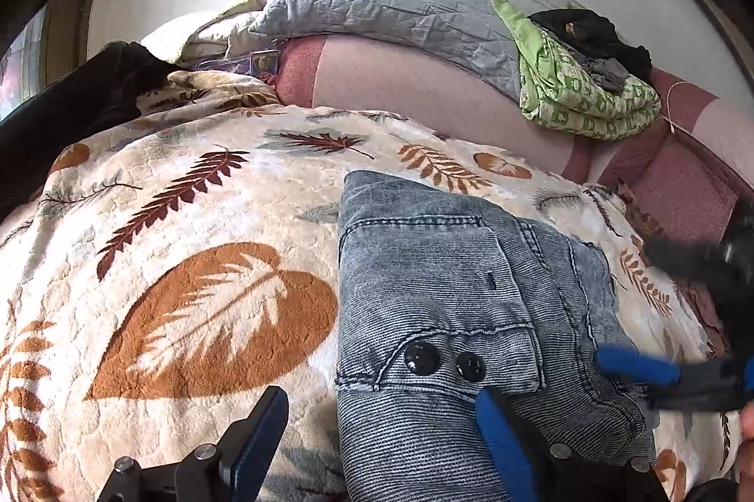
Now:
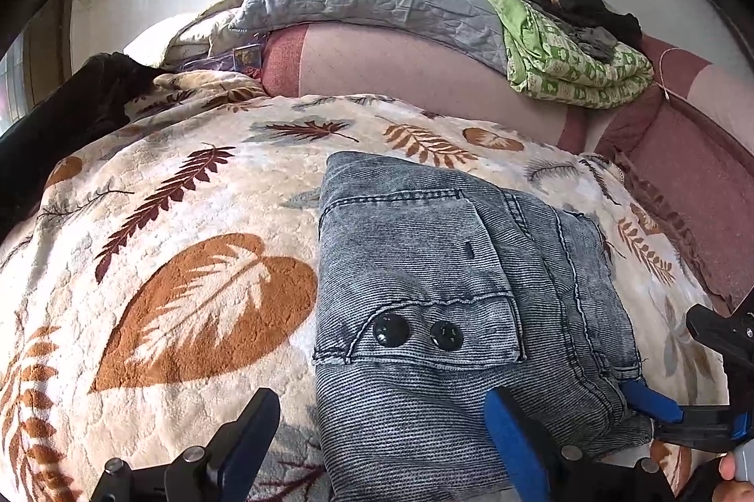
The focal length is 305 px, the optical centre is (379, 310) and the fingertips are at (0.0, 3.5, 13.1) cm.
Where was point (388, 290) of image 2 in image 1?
[416, 317]
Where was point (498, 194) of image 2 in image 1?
[514, 223]
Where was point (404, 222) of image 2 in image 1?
[429, 248]
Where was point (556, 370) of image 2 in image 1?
[572, 397]
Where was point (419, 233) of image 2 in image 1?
[443, 260]
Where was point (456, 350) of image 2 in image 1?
[479, 381]
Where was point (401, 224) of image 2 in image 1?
[425, 250]
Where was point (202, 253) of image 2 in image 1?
[214, 260]
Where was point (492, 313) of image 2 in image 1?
[514, 345]
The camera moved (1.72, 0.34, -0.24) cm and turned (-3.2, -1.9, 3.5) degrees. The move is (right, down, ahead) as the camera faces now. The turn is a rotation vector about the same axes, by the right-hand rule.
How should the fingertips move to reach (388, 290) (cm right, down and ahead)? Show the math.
In image 1: (416, 317)
Lens distortion: small
Corrected for the turn = (416, 317) rotated by (3.2, 1.9, -3.5) degrees = (426, 297)
Parallax in x = 426 - 388 = 38 px
Pixels from centre = 426 - 379 = 47 px
Depth = (focal length * move right - pixels from centre * move ahead) / parallax = (305 * 1.72 - 47 * (-0.24)) / 38 = (524.6 - (-11.28)) / 38 = 535.88 / 38 = 14.1 cm
Right of the camera = (x - centre x) * depth / focal length = (388 - 379) * 14.1 / 305 = 0.4 cm
Down from the camera = (y - centre y) * depth / focal length = (290 - 310) * 14.1 / 305 = -0.9 cm
From the fingertips = (right, down, depth) - fingertips = (0.4, -0.9, 14.1) - (0.0, 3.5, 13.1) = (0.4, -4.4, 1.0) cm
If I closed now, would that point be between the fingertips? no
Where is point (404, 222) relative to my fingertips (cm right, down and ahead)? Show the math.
In image 1: (429, 248)
Lens distortion: small
Corrected for the turn = (429, 248) rotated by (3.2, 1.9, -3.5) degrees = (436, 226)
Parallax in x = 436 - 404 = 32 px
Pixels from centre = 436 - 379 = 57 px
Depth = (focal length * move right - pixels from centre * move ahead) / parallax = (305 * 1.72 - 57 * (-0.24)) / 32 = (524.6 - (-13.68)) / 32 = 538.28 / 32 = 16.8 cm
Right of the camera ~ 1.4 cm
Down from the camera ~ -5.0 cm
From the fingertips = (right, down, depth) - fingertips = (1.4, -5.0, 16.8) - (0.0, 3.5, 13.1) = (1.4, -8.5, 3.7) cm
If I closed now, would that point be between the fingertips? no
